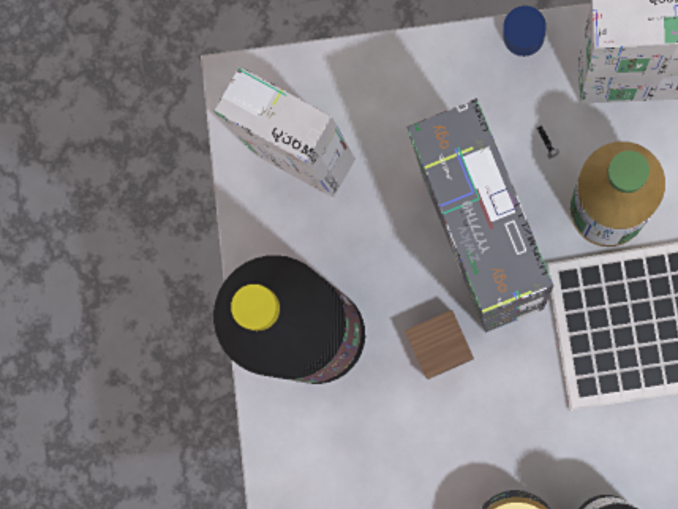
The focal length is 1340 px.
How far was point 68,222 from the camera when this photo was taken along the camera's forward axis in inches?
86.75

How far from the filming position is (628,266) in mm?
1156

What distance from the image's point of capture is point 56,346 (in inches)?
85.87

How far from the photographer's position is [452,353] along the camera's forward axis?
113.7 cm

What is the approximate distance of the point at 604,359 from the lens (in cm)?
114.8

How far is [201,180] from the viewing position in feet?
7.170

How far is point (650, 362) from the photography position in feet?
3.751

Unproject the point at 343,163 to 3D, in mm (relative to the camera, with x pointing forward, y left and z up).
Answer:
(1173, -4, 79)

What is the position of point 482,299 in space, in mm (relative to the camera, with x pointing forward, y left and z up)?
(965, -104, -33)

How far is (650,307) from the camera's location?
1149 millimetres
